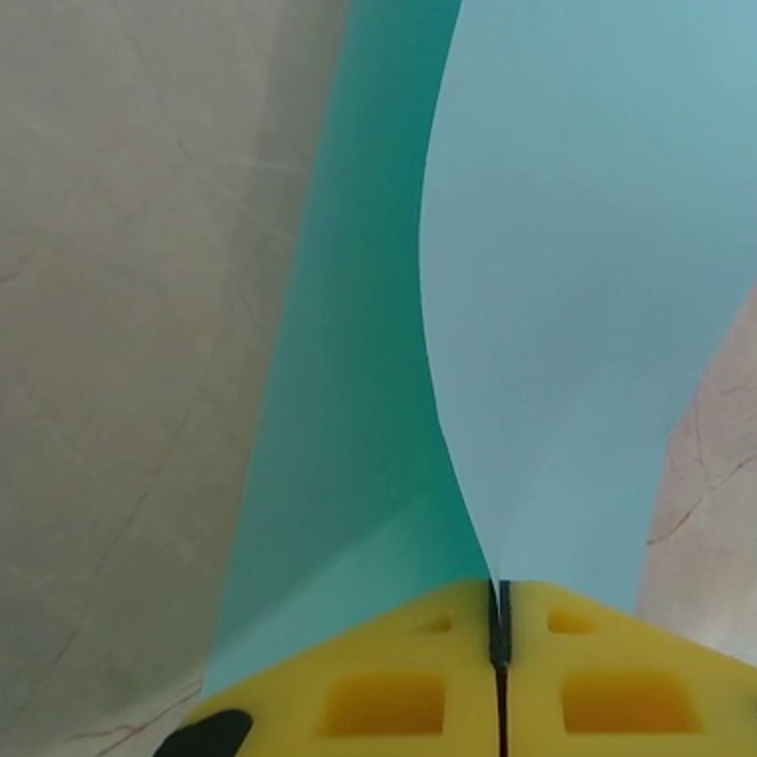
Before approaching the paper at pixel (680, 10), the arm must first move 27mm right and 64mm up.
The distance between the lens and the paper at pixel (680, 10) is 115mm.
